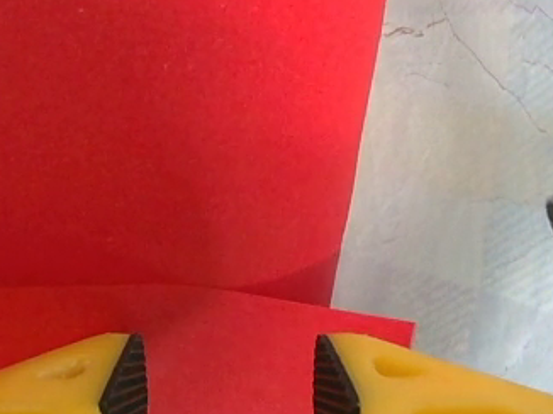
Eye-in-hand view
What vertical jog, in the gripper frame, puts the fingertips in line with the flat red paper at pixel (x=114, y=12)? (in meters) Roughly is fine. up: 0.05 meters
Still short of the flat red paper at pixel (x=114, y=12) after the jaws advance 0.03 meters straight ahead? nope
